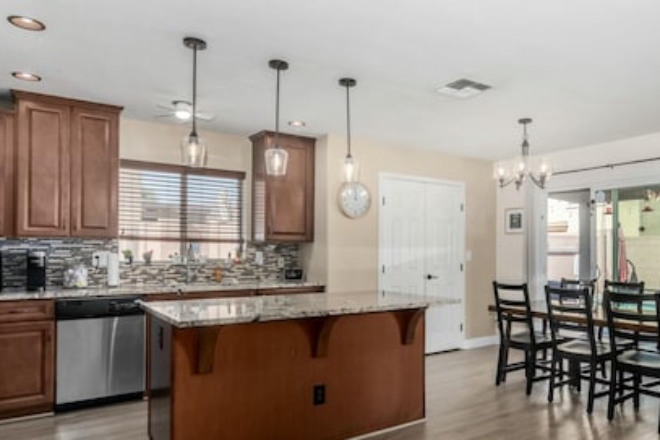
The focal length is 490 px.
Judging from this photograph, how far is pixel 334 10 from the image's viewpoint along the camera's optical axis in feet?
8.61

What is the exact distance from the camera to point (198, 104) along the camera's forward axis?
443 centimetres

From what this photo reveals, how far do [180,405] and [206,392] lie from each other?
143mm

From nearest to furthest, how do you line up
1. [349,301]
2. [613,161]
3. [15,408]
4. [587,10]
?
[587,10]
[349,301]
[15,408]
[613,161]

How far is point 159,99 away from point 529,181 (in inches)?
168

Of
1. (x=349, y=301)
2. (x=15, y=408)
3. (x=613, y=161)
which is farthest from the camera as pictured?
(x=613, y=161)

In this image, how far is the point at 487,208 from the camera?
6482 millimetres

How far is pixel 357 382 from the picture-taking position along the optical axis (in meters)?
3.32

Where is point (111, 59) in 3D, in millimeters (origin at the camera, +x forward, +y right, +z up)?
(3480, -1389, 1031)

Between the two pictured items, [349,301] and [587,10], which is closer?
[587,10]

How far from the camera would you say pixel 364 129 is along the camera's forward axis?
16.5 ft

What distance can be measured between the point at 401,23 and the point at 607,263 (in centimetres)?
398

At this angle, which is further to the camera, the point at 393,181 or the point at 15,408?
the point at 393,181

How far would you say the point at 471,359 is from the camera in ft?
18.0

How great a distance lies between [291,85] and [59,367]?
281cm

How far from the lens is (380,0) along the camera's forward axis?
249 centimetres

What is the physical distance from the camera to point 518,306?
167 inches

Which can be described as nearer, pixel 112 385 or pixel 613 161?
pixel 112 385

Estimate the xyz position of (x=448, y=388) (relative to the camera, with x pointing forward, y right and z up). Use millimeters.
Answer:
(4352, 1089, -1545)

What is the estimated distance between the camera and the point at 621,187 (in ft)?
16.6

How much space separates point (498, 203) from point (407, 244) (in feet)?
5.51

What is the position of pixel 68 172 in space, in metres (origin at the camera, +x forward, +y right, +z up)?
(4.46, -2.13, 0.38)

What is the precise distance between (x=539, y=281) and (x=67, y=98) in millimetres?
5255
